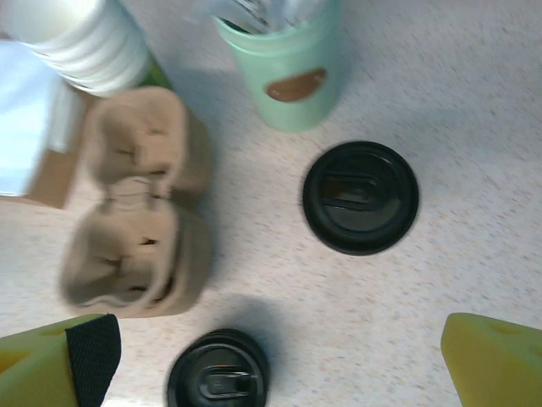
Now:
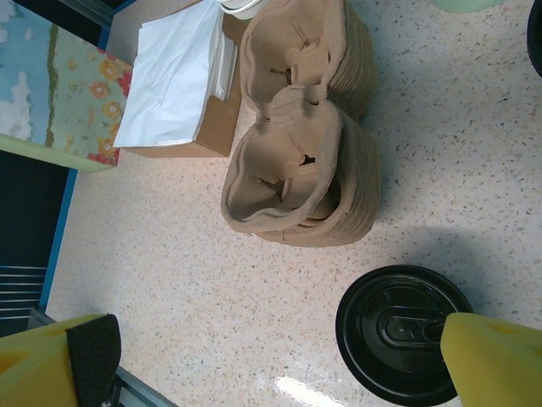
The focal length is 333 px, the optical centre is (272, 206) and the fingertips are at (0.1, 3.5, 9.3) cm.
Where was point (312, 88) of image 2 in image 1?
[155, 183]
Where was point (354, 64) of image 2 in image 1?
[194, 169]
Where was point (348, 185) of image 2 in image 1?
[182, 276]
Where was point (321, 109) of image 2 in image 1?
[163, 208]
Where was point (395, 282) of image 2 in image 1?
[214, 348]
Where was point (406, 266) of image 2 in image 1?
[223, 336]
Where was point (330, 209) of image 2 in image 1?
[166, 291]
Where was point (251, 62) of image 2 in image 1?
[101, 143]
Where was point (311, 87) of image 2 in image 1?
[155, 182]
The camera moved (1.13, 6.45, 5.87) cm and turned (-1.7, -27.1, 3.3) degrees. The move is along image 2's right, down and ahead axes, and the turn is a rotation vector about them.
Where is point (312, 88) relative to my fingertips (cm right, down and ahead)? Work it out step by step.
Match in image 1: (155, 183)
Lens distortion: small
Corrected for the turn = (155, 183) rotated by (1.7, 27.1, -3.3) degrees = (316, 176)
Disparity in y = 176 - 88 = 88 px
Pixels from centre = 176 - 206 = -30 px
Depth = (focal length * move down - pixels from centre * move ahead) / disparity = (333 * 6.45 - (-30) * 5.87) / 88 = (2147.85 - (-176.1)) / 88 = 2323.95 / 88 = 26.4 cm
Right of the camera = (x - centre x) * depth / focal length = (312 - 272) * 26.4 / 333 = 3.2 cm
Down from the camera = (y - centre y) * depth / focal length = (88 - 206) * 26.4 / 333 = -9.4 cm
Offset = (right, down, depth) - fingertips = (3.2, -9.4, 26.4) - (0.1, 3.5, 9.3) = (3.1, -12.9, 17.1) cm
Between the fingers? no
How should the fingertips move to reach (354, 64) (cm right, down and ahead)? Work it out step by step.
Match in image 1: (194, 169)
Lens distortion: small
Corrected for the turn = (194, 169) rotated by (1.7, 27.1, -3.3) degrees = (352, 159)
Disparity in y = 159 - 64 = 95 px
Pixels from centre = 159 - 206 = -47 px
Depth = (focal length * move down - pixels from centre * move ahead) / disparity = (333 * 6.45 - (-47) * 5.87) / 95 = (2147.85 - (-275.89)) / 95 = 2423.74 / 95 = 25.5 cm
Right of the camera = (x - centre x) * depth / focal length = (354 - 272) * 25.5 / 333 = 6.3 cm
Down from the camera = (y - centre y) * depth / focal length = (64 - 206) * 25.5 / 333 = -10.9 cm
Offset = (right, down, depth) - fingertips = (6.3, -10.9, 25.5) - (0.1, 3.5, 9.3) = (6.2, -14.4, 16.2) cm
Between the fingers? no
